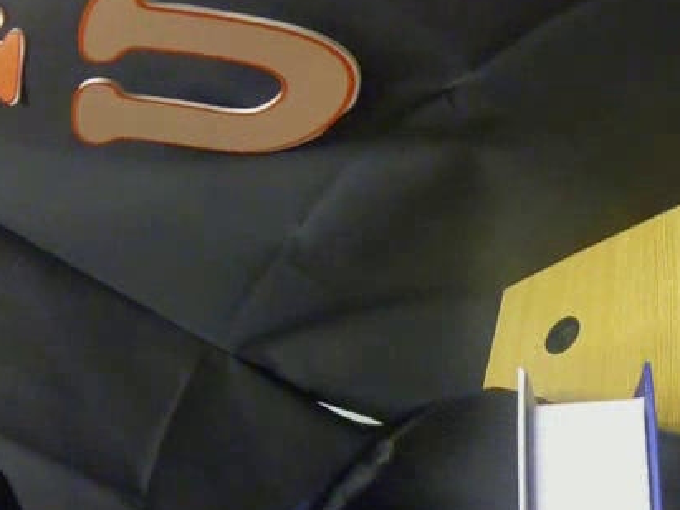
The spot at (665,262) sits 51.6 cm from the camera.
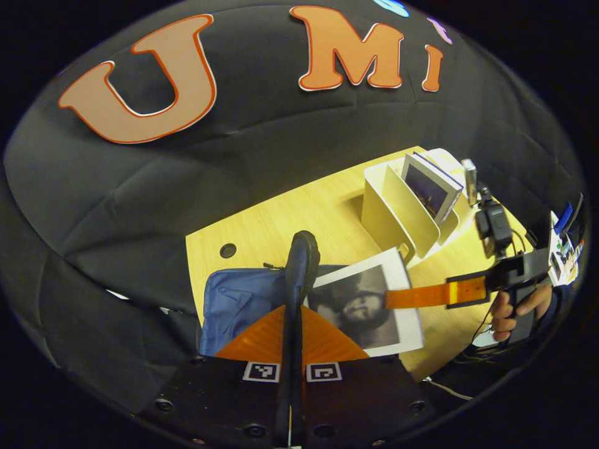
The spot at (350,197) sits 67.3 cm from the camera.
